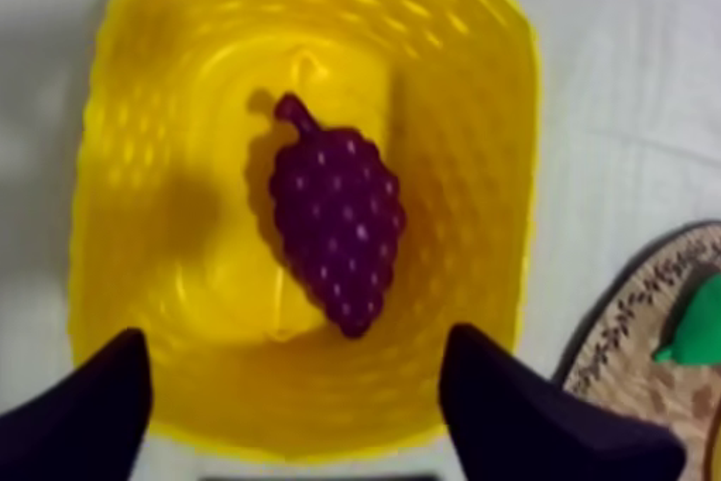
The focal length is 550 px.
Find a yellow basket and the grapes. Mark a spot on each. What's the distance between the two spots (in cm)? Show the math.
Yellow basket: at (137, 162), depth: about 26.6 cm
Grapes: at (336, 230), depth: about 26.6 cm
Offset across the image: about 10.4 cm
Depth offset = 26.6 - 26.6 = 0.0 cm
Distance = sqrt(offset across the image^2 + depth offset^2) = sqrt(10.4^2 + 0.0^2) = 10.4 cm
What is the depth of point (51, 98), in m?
0.32
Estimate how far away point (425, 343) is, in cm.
27.4
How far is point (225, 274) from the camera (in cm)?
32.3
